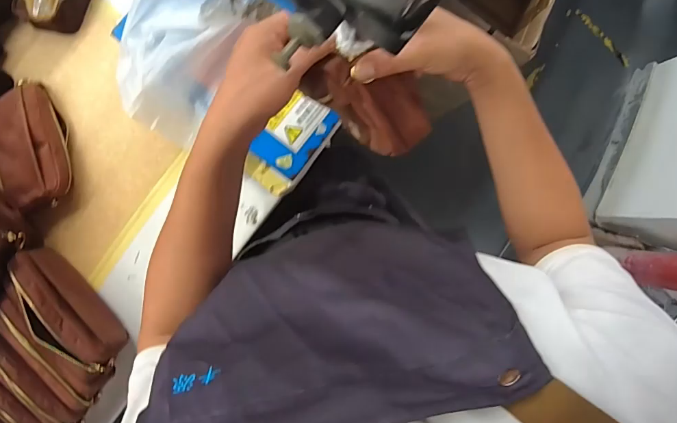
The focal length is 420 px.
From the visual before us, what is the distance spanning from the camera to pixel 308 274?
0.336 meters

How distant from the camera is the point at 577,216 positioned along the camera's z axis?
0.369 m

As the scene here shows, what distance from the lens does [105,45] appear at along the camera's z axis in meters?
0.539

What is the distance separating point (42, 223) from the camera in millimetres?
515

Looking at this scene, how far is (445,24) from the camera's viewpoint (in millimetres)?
320

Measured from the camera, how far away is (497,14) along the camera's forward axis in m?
0.976

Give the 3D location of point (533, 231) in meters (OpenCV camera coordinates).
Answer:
(0.189, 0.026, 0.381)

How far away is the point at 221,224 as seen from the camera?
35.7 cm

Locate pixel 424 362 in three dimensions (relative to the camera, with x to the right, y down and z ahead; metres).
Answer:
(0.048, 0.089, 0.230)

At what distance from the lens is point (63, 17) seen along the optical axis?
48.9 cm

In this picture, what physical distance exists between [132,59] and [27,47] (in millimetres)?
253

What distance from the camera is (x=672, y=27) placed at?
142.1 cm

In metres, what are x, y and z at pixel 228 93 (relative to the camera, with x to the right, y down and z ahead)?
(-0.084, -0.088, 0.305)

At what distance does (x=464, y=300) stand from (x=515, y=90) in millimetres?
206
